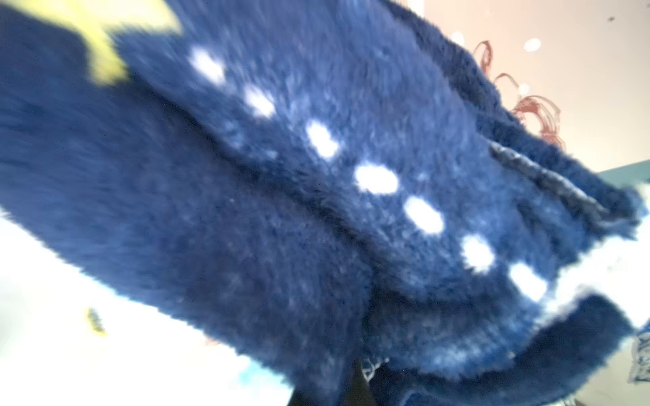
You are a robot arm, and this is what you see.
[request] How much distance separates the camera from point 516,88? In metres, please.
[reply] 0.248
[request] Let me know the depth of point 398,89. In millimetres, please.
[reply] 61
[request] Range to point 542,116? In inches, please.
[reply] 9.3
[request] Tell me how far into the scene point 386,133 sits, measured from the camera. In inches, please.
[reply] 2.4
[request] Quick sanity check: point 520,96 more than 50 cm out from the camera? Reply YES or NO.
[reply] NO.
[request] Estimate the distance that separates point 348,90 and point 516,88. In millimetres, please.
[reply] 291
